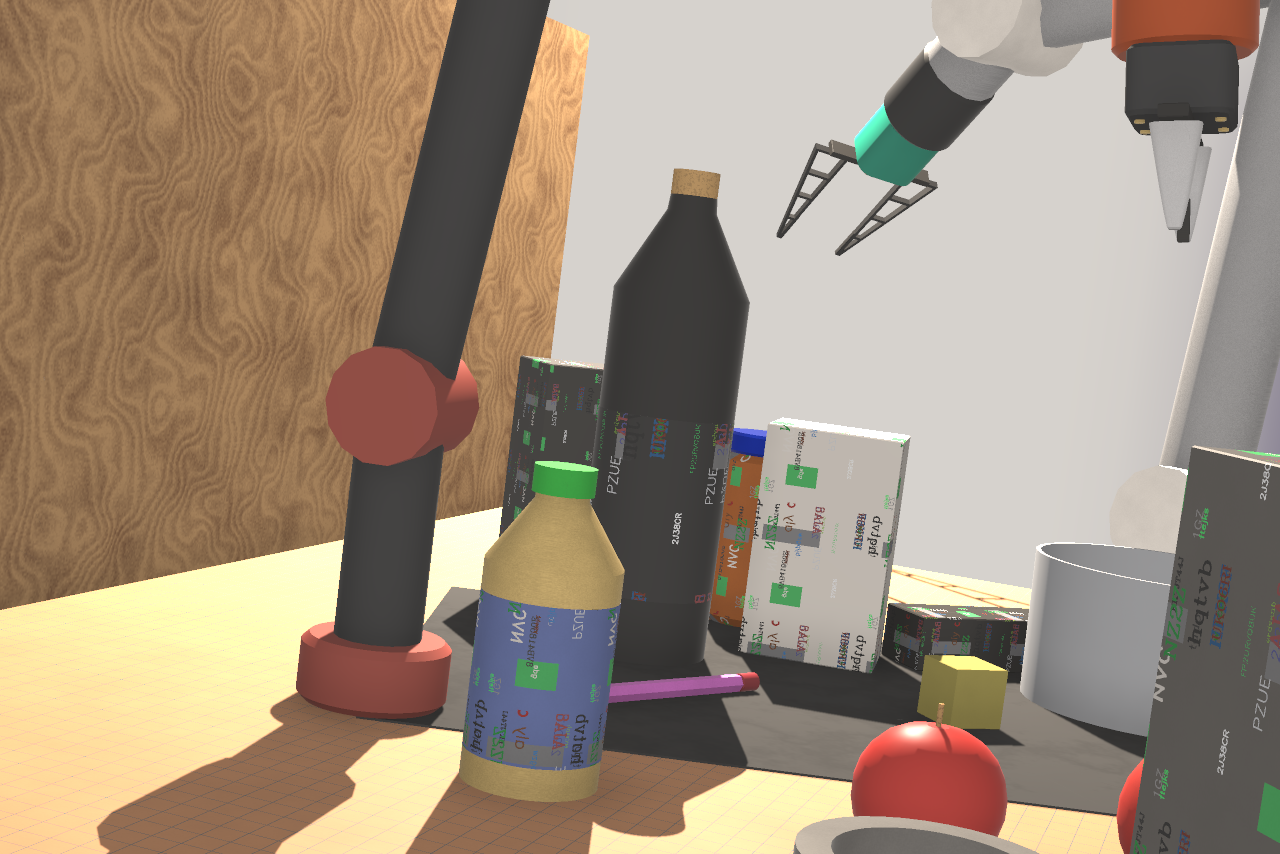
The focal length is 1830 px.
**From the camera's point of view, is the box at (x=824, y=544) more than 0.7 m away?
[A] No
[B] Yes**
B

**Checking: how far is the spot at pixel (x=1213, y=83) from my camera right now?
[A] 0.223 m
[B] 0.430 m
[C] 0.115 m
[D] 0.829 m**
D

**What depth would a depth sensor at the camera report for the pencil at (x=683, y=687)?
[A] 1.072 m
[B] 4.800 m
[C] 2.268 m
[D] 10.158 m**
A

**Depth to the spot at pixel (x=624, y=459), please.
[A] 0.347 m
[B] 0.191 m
[C] 0.631 m
[D] 1.147 m**
D

**What is the direct line distance between the pencil at (x=683, y=687) and the box at (x=824, y=544)?
[A] 0.021 m
[B] 0.184 m
[C] 0.090 m
[D] 0.044 m**
B

**I want to know how far the bottle at (x=670, y=423) is from the camera.
[A] 1.601 m
[B] 1.138 m**
B

**For this image, determine the depth of the spot at pixel (x=831, y=440).
[A] 0.695 m
[B] 1.205 m
[C] 2.090 m
[D] 3.625 m**
B

**How far do you reckon the spot at pixel (x=405, y=492) is from the bottle at (x=670, y=423)?
[A] 0.933 m
[B] 0.472 m
[C] 0.239 m
[D] 1.845 m**
C

